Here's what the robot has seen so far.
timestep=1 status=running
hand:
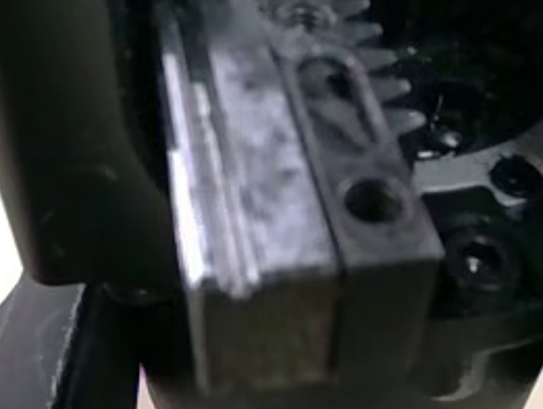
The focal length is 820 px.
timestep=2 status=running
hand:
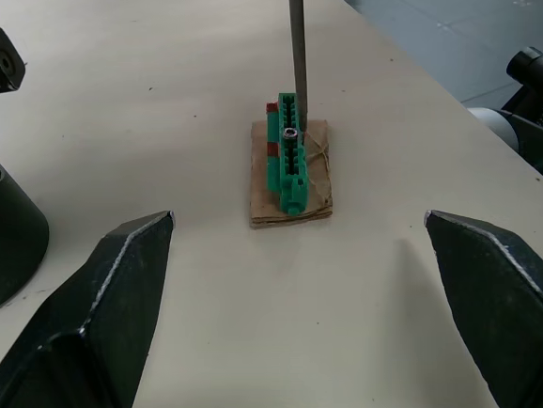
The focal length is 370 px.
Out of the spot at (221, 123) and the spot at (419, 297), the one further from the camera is the spot at (221, 123).
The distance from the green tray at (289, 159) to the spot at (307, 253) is 3.0 cm.
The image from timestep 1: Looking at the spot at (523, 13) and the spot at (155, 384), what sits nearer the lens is the spot at (523, 13).
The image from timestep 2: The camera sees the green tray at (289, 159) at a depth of 11.6 cm.
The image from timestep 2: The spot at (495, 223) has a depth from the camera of 11.2 cm.
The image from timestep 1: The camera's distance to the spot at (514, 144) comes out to 5.9 cm.
